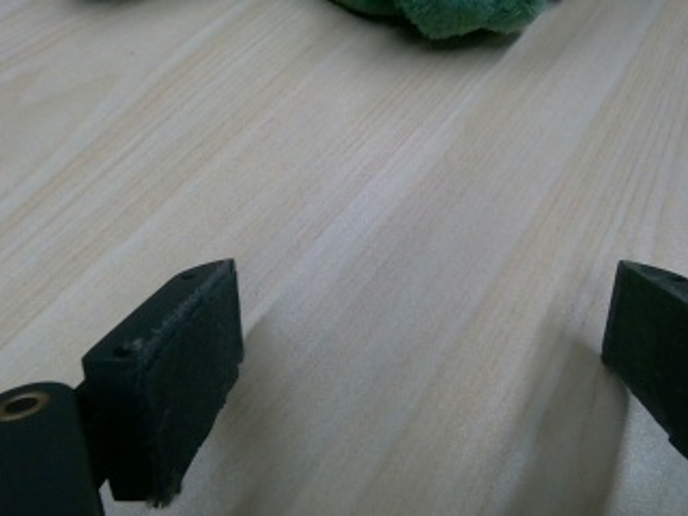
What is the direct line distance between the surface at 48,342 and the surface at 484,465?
9.9 centimeters
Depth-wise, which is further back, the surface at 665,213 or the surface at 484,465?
the surface at 665,213
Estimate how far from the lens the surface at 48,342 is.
11.1 centimeters
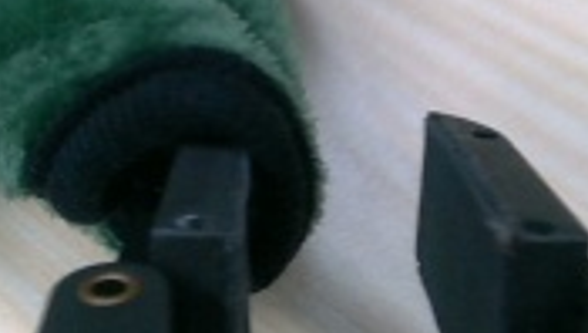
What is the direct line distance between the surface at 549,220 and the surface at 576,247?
0.4 centimeters
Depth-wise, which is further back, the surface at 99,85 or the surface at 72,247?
the surface at 72,247
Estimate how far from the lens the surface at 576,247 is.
7.3 centimeters
